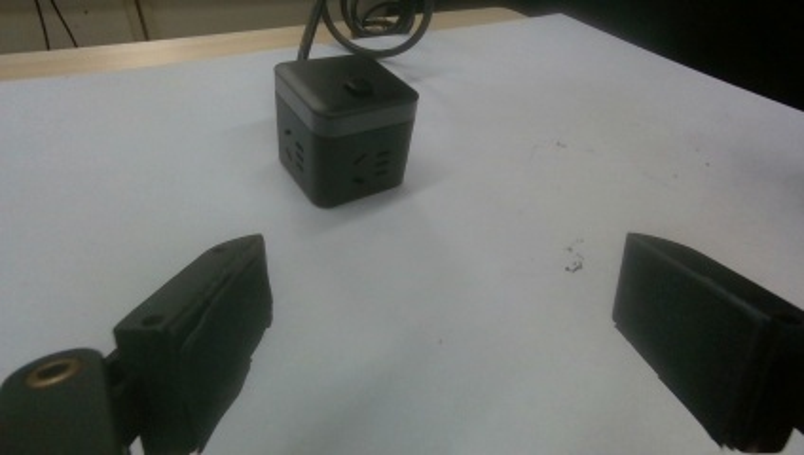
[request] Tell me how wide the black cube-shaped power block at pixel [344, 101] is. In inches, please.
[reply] 3.0 in.
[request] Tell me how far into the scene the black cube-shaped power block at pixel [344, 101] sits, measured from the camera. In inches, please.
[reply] 7.7 in.
